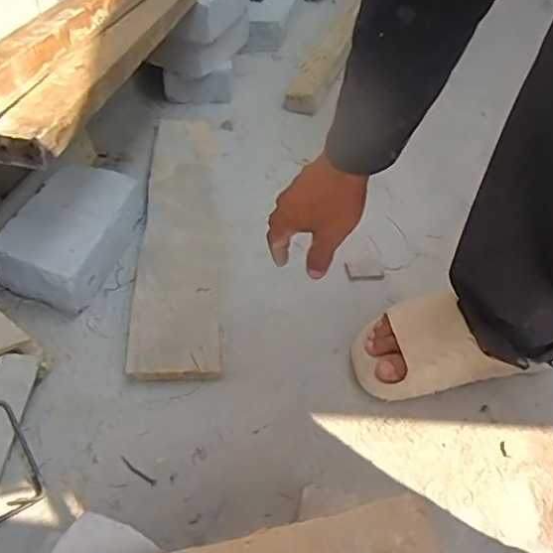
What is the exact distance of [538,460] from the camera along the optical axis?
0.661 metres

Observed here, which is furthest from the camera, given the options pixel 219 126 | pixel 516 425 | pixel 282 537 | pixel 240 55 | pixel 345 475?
pixel 240 55

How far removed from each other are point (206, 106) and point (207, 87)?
1.92 inches

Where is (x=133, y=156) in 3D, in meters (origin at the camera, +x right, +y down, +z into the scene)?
(-0.252, -0.212, 1.001)

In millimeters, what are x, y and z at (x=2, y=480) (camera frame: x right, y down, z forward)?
(-285, 212, 590)

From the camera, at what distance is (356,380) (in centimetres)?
69.9

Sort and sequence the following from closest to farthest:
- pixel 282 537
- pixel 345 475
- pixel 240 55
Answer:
pixel 282 537 < pixel 345 475 < pixel 240 55

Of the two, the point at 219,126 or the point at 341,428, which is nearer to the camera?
the point at 341,428

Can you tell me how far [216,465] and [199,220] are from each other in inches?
15.84

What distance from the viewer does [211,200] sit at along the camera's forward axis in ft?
3.062

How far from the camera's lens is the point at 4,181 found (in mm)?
784

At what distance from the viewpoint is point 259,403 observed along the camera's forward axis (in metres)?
0.684

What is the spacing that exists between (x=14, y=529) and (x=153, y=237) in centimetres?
41.7

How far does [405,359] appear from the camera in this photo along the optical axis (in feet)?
2.248

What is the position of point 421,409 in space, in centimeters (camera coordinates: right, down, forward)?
(17.6, 16.1, 68.8)

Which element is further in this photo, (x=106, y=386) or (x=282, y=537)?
(x=106, y=386)

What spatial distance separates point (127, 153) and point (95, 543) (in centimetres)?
72.3

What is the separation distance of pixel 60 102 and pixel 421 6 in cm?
41.0

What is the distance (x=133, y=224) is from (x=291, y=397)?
0.377 metres

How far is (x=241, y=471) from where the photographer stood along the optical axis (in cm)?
62.3

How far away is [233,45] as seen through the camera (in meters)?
1.146

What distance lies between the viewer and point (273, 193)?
3.228 feet

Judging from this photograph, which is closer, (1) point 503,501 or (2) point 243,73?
(1) point 503,501
